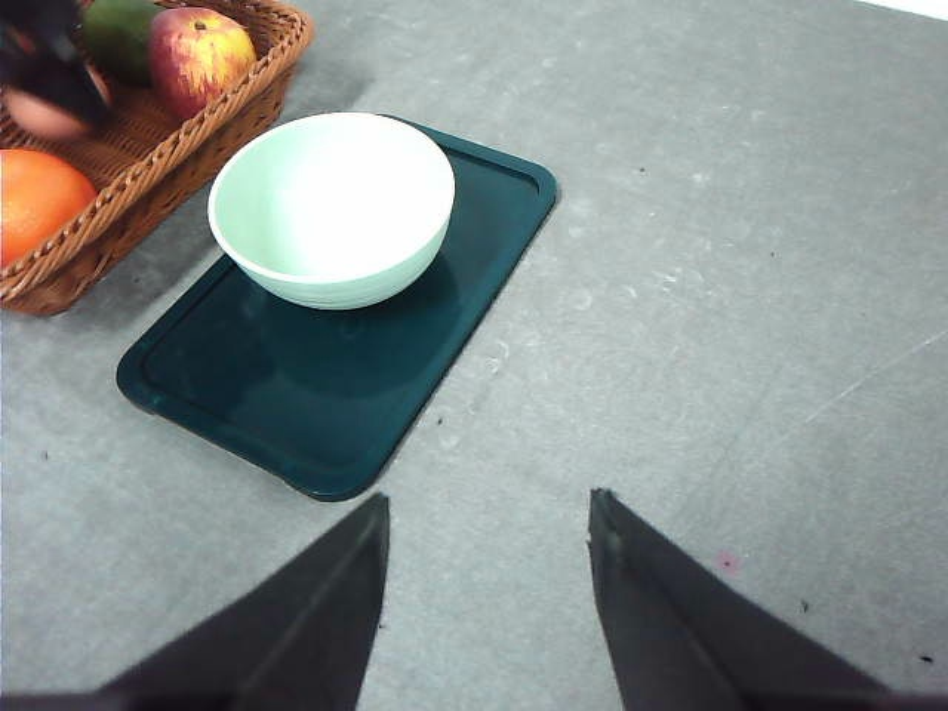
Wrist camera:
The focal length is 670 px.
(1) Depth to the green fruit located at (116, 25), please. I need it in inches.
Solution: 18.4 in
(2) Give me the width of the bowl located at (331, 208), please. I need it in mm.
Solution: 131 mm
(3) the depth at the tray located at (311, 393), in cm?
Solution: 36.7 cm
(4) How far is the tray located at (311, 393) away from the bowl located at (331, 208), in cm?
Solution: 12.5 cm
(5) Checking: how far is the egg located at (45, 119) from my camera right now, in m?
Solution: 0.379 m
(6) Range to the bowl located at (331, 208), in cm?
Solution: 42.1 cm
